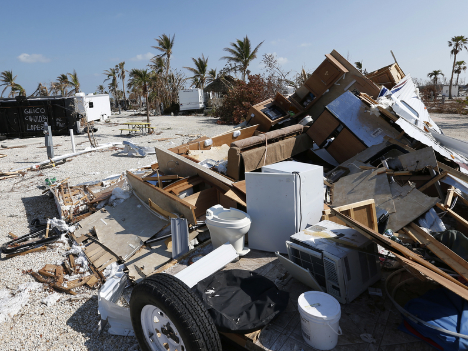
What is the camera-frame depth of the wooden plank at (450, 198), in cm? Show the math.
Edge pixels: (451, 186), (446, 207)
Physical span parallel to the image plane ≈ 30.0 cm
Apparent span = √((451 − 446)² + (207 − 186)²) = 22 px
Focal length ≈ 290 px
Distance = focal length × physical span / apparent span = 290 × 30.0 / 22 = 395.5 cm
